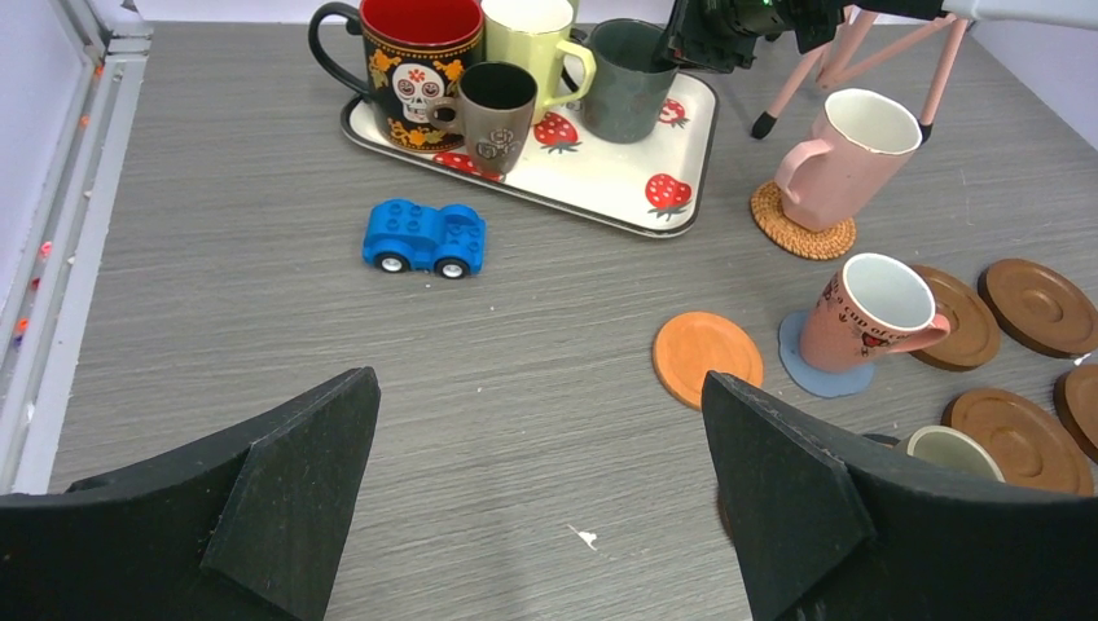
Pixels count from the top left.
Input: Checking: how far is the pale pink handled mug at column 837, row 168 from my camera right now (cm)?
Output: 46.8
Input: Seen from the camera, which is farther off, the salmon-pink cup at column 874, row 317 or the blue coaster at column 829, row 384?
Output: blue coaster
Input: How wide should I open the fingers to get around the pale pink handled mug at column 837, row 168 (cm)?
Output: 7.7
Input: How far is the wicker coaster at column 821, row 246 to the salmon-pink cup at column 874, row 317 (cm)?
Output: 17.0
